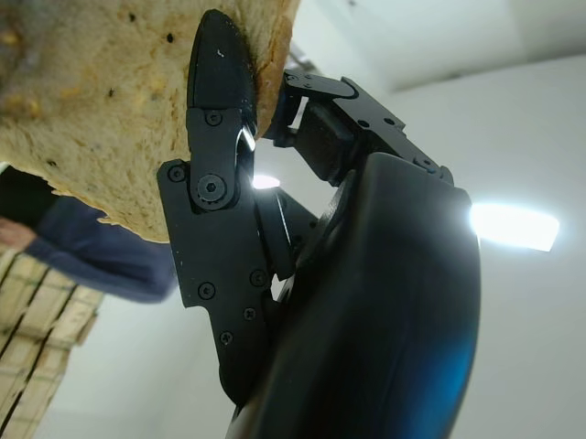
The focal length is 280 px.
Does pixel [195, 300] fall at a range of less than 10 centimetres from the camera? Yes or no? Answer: Yes
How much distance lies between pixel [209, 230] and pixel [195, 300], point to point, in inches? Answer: 0.8 inches
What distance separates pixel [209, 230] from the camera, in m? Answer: 0.078 metres
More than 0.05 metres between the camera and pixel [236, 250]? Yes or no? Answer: Yes
